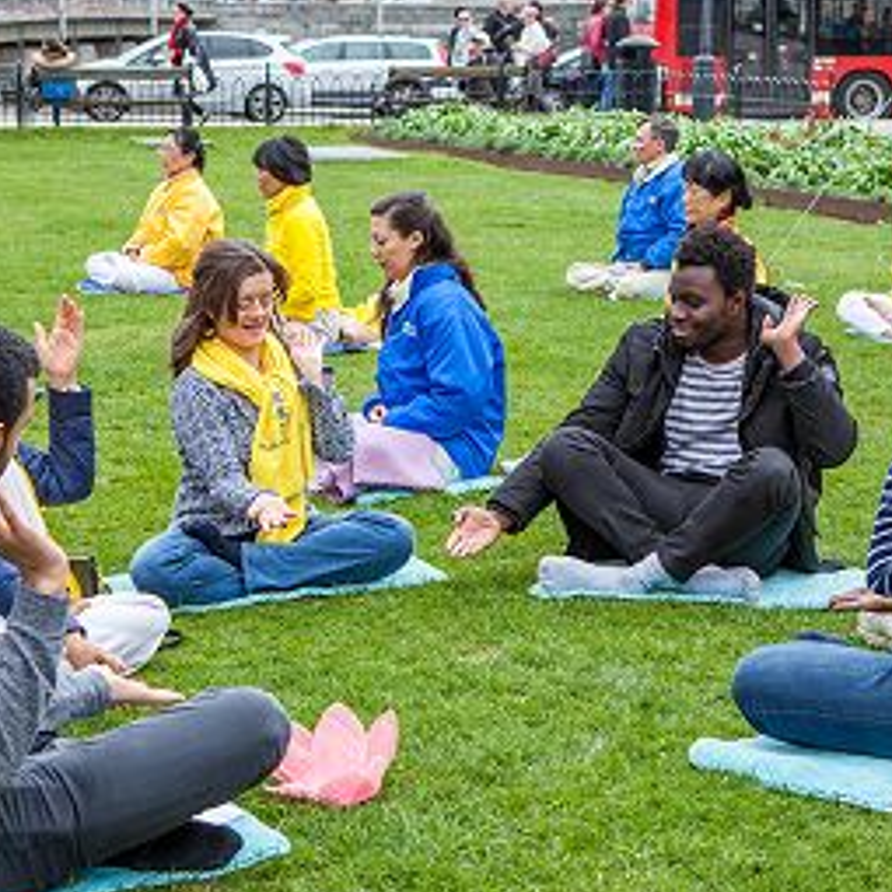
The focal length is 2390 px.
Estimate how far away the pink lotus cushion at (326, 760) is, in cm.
550.0
